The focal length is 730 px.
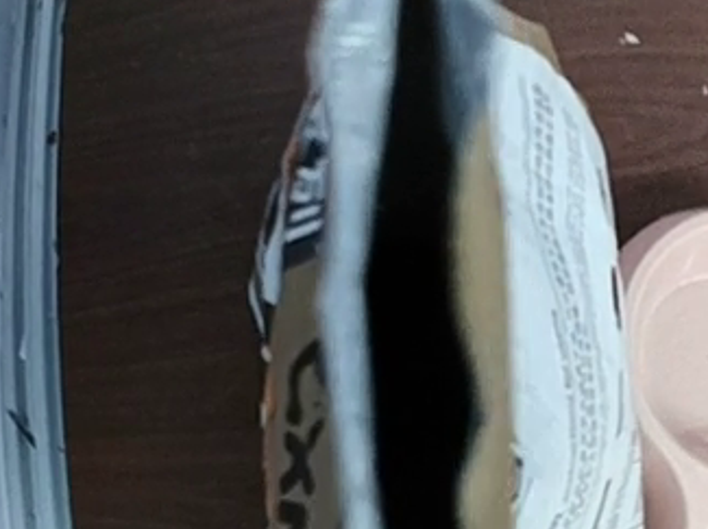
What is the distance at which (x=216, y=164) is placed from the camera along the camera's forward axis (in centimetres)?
41.6

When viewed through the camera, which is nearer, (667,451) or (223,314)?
(667,451)

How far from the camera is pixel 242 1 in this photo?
0.446 m

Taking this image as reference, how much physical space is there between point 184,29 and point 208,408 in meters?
0.238

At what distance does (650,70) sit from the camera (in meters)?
0.411

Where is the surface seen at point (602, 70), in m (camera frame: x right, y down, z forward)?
(0.148, -0.117, 0.413)

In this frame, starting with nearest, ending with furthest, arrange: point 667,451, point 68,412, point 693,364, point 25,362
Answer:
point 667,451, point 693,364, point 68,412, point 25,362

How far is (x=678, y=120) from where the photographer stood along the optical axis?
40.2 centimetres

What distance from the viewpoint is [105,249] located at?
409 mm

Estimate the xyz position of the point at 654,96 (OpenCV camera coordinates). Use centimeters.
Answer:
(17.9, -10.1, 40.7)

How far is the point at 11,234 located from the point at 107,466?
17.2 cm

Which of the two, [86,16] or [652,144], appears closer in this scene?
[652,144]

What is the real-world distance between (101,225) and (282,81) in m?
0.137

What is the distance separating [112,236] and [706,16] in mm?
395

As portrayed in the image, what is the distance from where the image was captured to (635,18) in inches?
16.61

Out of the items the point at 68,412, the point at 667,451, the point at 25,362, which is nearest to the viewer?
the point at 667,451

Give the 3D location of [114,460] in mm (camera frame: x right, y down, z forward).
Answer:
(-131, 106, 376)

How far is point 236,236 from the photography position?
404 mm

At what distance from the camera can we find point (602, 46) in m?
0.418

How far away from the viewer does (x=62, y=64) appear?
17.65 inches

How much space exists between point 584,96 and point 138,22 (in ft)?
0.933

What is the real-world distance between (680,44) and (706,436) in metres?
0.237

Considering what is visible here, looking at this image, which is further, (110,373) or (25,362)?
(25,362)
